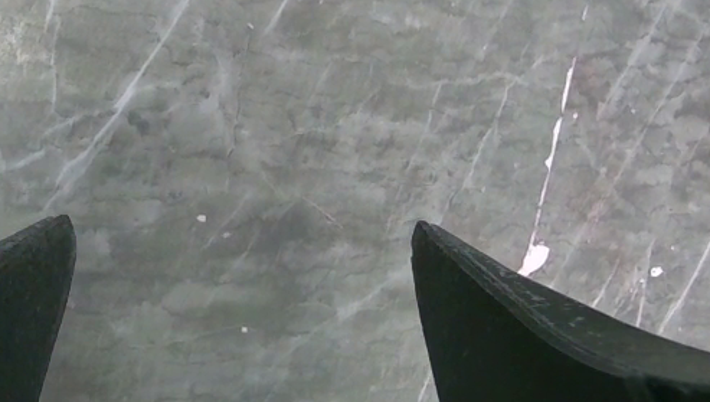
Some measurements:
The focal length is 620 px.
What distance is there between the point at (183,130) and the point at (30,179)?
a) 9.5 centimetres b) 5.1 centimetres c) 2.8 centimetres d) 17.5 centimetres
b
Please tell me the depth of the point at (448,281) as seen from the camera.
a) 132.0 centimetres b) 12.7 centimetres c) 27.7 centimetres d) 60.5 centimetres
b
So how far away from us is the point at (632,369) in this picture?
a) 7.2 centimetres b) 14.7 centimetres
a
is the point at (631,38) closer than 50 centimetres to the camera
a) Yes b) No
a
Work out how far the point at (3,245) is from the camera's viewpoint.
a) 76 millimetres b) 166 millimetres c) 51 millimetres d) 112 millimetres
d
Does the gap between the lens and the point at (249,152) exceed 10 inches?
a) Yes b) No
b
